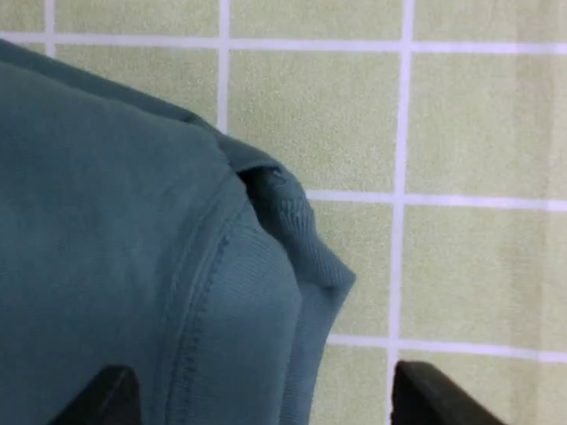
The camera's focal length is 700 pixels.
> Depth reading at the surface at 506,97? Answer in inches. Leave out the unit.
7.1
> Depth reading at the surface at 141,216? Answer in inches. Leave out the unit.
6.9
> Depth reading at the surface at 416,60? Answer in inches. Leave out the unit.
7.1
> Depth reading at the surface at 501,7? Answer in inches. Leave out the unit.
7.1
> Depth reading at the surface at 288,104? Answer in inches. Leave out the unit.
7.3
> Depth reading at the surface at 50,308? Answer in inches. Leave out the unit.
6.9
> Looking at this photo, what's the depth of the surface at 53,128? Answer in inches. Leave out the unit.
6.8
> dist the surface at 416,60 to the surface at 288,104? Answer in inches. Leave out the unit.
1.3
